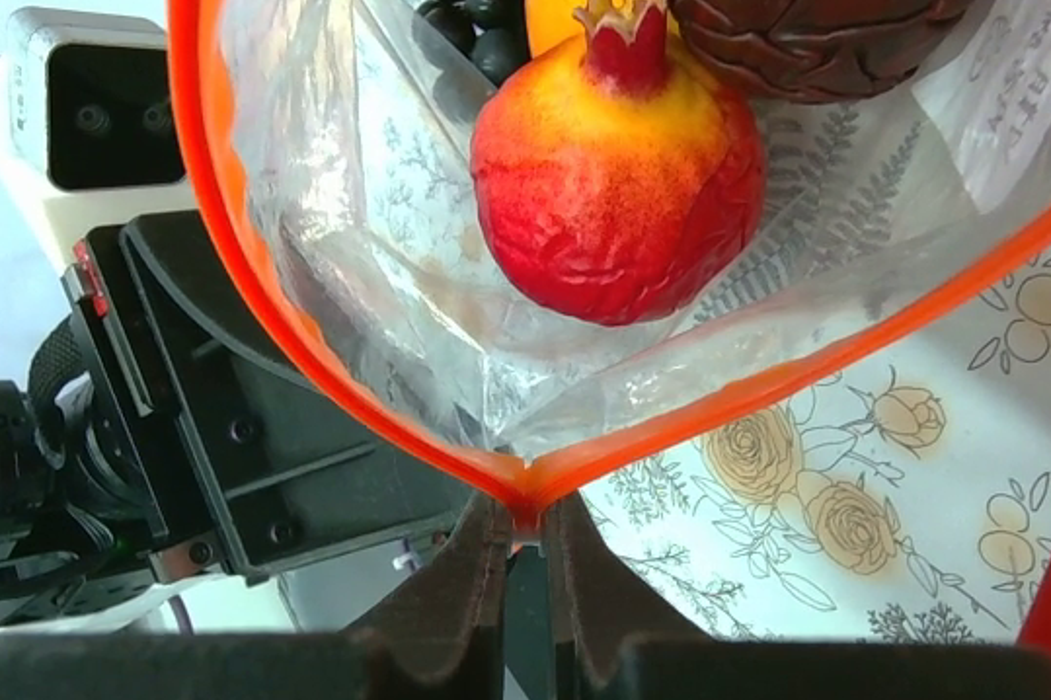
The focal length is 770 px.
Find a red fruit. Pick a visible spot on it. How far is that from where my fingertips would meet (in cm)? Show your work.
Where the fingertips would meet: pixel (531, 501), depth ~ 14.9 cm
Red fruit: pixel (613, 160), depth ~ 13.9 cm
Ahead = object depth - fingertip depth = 13.9 - 14.9 = -1.0 cm
Right of the fingertips ~ 1.5 cm
Down from the fingertips ~ -6.3 cm
Straight-line distance = sqrt(ahead**2 + right**2 + down**2) = sqrt((-1.0)**2 + 1.5**2 + (-6.3)**2) = 6.6 cm
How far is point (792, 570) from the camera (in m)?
0.237
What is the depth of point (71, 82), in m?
0.200
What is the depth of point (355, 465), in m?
0.189
